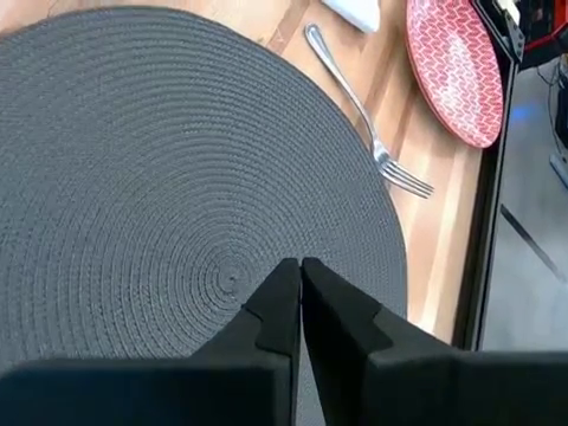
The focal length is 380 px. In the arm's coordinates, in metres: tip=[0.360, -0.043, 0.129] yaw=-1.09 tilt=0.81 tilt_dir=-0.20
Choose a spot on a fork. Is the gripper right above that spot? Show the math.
Fork: pixel (366, 118)
Going straight down, the gripper lands at: (153, 290)
Gap right in the picture: about 0.178 m
Gap up in the picture: about 0.156 m
Picture right, in the arm's axes = (cos(yaw), sin(yaw)) = (cos(-1.09), sin(-1.09)) = (0.462, -0.887)
Picture up, in the arm's axes = (-sin(yaw), cos(yaw)) = (0.887, 0.462)
Move = gap right * picture right + gap up * picture up = 0.178 * (0.462, -0.887) + 0.156 * (0.887, 0.462) = (0.221, -0.086) m
Goal = tip + move = (0.360, -0.043) + (0.221, -0.086) = (0.581, -0.129) m
Length of the move = sqrt(0.221^2 + (-0.086)^2) = 0.237 m
Lined up (within 0.02 m)? 0.237 >= 0.02, so no
